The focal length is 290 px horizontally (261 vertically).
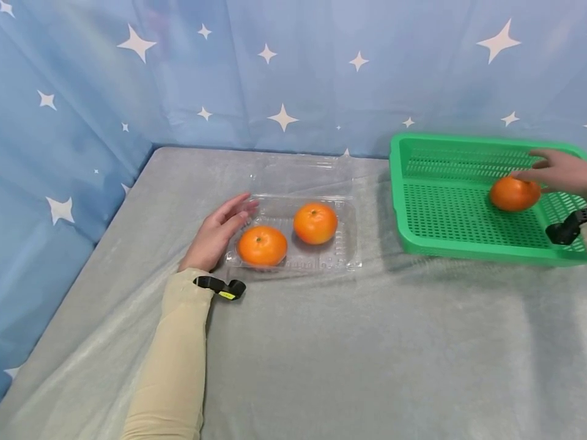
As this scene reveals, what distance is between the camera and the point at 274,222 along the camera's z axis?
0.546 meters

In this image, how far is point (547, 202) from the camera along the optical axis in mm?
523

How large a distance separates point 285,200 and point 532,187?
43.6 centimetres

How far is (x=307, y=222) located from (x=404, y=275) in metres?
0.189

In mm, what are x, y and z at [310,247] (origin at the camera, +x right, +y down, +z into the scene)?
(31, 53, 510)

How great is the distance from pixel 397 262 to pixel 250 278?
9.84 inches

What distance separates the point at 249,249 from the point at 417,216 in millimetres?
324

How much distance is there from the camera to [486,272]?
0.473m

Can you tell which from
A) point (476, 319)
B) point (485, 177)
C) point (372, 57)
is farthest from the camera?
point (485, 177)

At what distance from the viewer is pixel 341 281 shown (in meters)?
0.470

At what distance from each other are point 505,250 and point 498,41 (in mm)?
363

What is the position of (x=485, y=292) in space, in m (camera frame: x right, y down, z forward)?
(0.309, 0.130, 0.449)

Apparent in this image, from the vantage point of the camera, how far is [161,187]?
604 millimetres

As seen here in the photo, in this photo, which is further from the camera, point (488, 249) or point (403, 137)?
point (403, 137)

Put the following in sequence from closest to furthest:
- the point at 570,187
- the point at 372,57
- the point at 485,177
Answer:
the point at 570,187, the point at 372,57, the point at 485,177

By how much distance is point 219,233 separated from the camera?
45.6 centimetres

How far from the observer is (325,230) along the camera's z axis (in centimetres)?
47.4

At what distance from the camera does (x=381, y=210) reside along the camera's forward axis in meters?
0.555

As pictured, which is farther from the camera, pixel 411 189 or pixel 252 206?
pixel 411 189

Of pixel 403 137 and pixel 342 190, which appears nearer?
pixel 403 137

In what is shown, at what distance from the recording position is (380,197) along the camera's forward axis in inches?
22.60

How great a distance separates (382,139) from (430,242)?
29.6cm

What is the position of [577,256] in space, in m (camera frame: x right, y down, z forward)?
(0.377, 0.054, 0.366)
